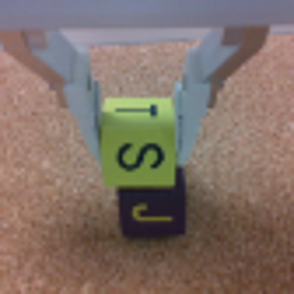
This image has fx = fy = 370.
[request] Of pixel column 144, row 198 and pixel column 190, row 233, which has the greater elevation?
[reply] Pixel column 144, row 198.
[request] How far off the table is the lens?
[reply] 18.6 cm.
